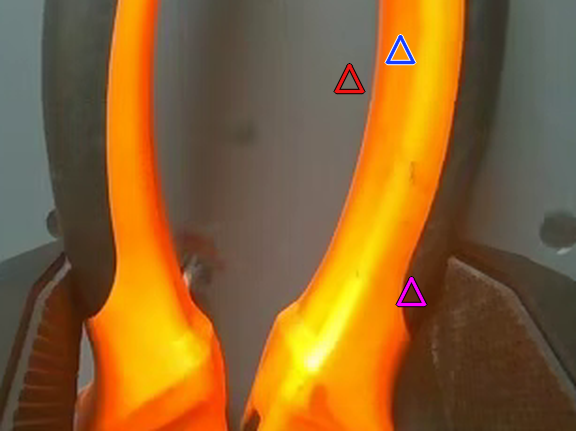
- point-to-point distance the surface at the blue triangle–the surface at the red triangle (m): 0.022
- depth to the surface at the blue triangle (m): 0.082
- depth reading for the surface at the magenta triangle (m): 0.086
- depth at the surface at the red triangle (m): 0.103
